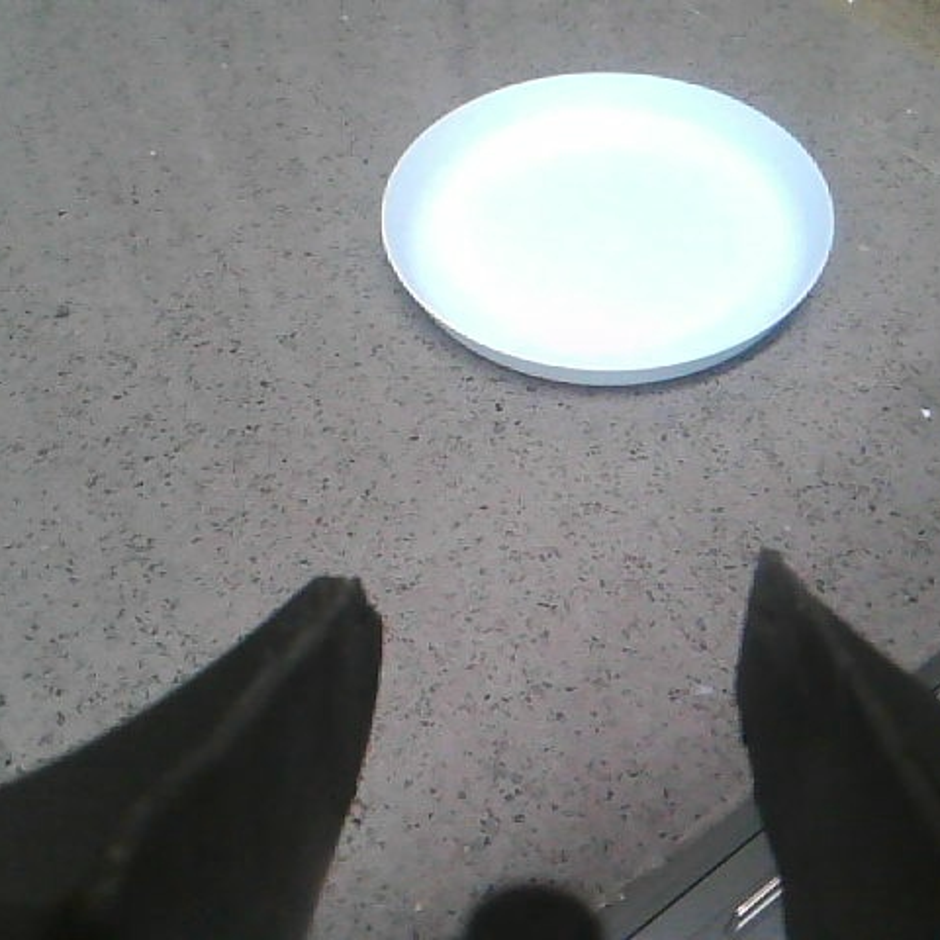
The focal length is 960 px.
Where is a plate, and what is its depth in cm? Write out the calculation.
Position in the image: (600, 226)
Endpoints: (382, 229), (833, 229)
Size in the image = 833 - 382 = 451 px
Physical size ≈ 17.9 cm
Distance = focal length · physical size / size in the image = 960 · 17.9 / 451 = 38.1 cm
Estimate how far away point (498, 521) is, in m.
0.323
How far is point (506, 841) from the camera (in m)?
0.261
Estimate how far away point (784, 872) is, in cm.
10.5
